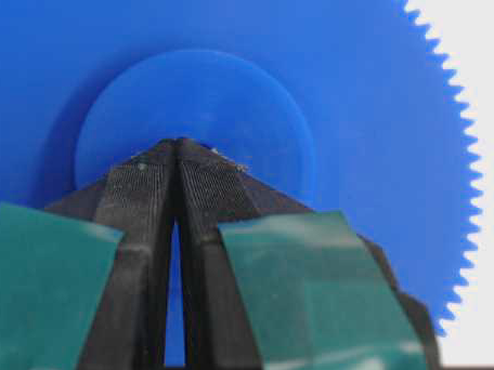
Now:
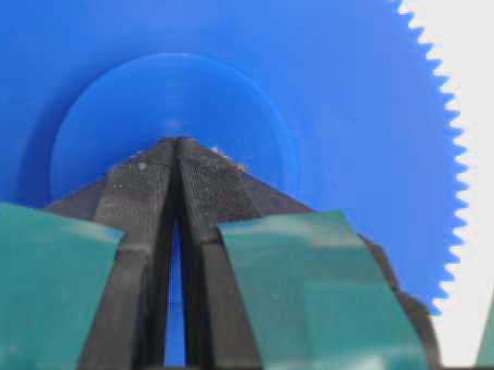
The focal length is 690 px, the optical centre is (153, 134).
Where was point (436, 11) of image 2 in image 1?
out of view
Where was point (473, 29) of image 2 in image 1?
out of view
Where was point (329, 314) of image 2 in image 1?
on the gripper
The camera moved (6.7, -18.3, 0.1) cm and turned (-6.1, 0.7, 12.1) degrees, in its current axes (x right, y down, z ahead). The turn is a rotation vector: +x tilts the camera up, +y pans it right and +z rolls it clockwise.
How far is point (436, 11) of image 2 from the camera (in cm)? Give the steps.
In image 1: out of view, so can't triangulate
Depth by eye: about 16.2 cm
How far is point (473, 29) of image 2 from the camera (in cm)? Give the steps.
In image 1: out of view, so can't triangulate
Depth by eye: about 16.3 cm
